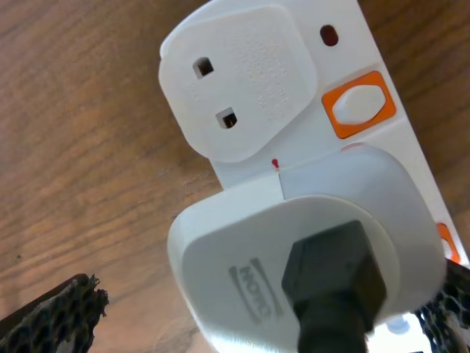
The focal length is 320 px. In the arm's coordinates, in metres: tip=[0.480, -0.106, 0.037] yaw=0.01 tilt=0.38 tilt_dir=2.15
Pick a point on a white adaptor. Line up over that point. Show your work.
White adaptor: pixel (276, 82)
Spot straight below the gripper: (243, 291)
Offset right in the picture ≈ 0.008 m
Offset up in the picture ≈ 0.063 m
Picture right, in the arm's axes = (cos(yaw), sin(yaw)) = (cos(0.01), sin(0.01)) = (1.000, 0.010)
Picture up, in the arm's axes = (-sin(yaw), cos(yaw)) = (-0.010, 1.000)
Move = offset right * picture right + offset up * picture up = 0.008 * (1.000, 0.010) + 0.063 * (-0.010, 1.000) = (0.007, 0.063) m
Goal = tip + move = (0.480, -0.106) + (0.007, 0.063) = (0.487, -0.043) m
Length of the move = sqrt(0.007^2 + 0.063^2) = 0.063 m
Lined up to begin with (within 0.02 m)? 0.063 >= 0.02, so no
